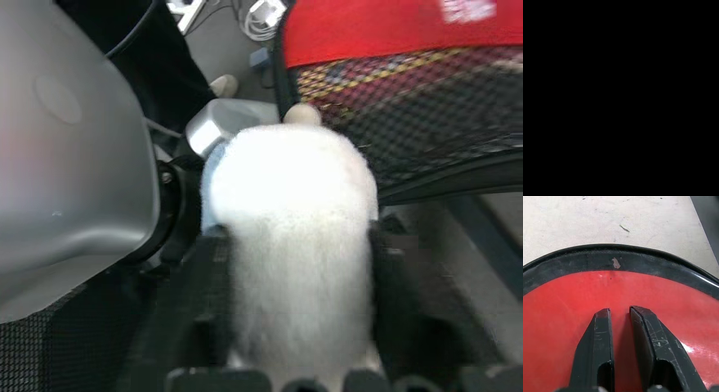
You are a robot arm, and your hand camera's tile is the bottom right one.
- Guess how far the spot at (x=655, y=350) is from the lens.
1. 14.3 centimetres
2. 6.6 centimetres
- 2.
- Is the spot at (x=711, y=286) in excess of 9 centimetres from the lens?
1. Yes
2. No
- 1.
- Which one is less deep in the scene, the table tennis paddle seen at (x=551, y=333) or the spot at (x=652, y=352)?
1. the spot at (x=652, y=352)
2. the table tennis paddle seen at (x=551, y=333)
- 1.
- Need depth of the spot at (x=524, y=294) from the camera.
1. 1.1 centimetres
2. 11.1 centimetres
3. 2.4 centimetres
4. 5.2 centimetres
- 2.
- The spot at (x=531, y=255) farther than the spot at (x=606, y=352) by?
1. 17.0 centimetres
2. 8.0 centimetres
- 2.
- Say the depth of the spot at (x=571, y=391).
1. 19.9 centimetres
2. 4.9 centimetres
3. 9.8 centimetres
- 2.
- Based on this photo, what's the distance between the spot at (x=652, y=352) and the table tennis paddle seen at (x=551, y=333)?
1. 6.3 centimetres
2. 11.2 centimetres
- 1.
